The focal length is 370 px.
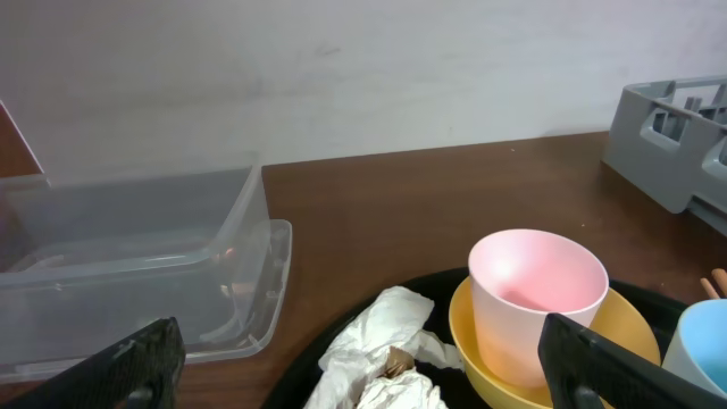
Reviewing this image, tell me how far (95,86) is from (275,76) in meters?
0.277

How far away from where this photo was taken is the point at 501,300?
8.02 inches

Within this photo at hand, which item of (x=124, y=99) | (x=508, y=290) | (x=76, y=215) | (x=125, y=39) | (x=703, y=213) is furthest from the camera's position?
(x=124, y=99)

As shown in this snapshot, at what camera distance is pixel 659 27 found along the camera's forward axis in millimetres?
545

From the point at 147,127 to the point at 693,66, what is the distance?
87.7 centimetres

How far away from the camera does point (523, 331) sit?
20.7cm

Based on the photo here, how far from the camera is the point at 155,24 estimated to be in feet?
1.713

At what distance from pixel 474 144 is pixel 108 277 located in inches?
21.12

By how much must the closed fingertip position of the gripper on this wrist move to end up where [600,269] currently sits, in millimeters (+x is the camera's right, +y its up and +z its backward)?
(137, -3, -117)

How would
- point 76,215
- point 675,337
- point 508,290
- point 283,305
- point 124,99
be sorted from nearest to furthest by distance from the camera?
1. point 675,337
2. point 508,290
3. point 283,305
4. point 76,215
5. point 124,99

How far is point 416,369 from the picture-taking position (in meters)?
0.270

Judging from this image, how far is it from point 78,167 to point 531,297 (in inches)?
28.57

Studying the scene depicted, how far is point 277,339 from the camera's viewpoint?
312 mm

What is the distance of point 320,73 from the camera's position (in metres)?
0.564

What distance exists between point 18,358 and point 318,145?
44.3 cm

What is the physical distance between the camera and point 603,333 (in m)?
0.243

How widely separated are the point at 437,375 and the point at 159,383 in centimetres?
22.2

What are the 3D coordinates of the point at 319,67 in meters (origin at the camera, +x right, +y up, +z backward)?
(-0.068, 0.210, -0.559)

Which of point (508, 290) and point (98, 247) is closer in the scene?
point (508, 290)

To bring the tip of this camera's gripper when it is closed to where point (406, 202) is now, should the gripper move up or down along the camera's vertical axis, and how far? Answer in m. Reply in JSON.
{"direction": "up", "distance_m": 0.038}

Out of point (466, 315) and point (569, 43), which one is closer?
point (466, 315)

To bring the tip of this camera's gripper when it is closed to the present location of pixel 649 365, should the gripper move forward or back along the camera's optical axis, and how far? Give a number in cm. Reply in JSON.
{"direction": "back", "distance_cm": 2.9}

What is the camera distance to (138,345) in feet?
0.253

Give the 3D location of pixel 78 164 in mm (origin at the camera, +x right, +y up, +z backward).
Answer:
(-489, 71, -624)

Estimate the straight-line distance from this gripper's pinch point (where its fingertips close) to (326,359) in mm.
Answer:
178

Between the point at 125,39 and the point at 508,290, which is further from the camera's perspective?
the point at 125,39

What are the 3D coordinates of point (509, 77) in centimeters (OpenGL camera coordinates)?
(22.7, 20.1, -57.5)
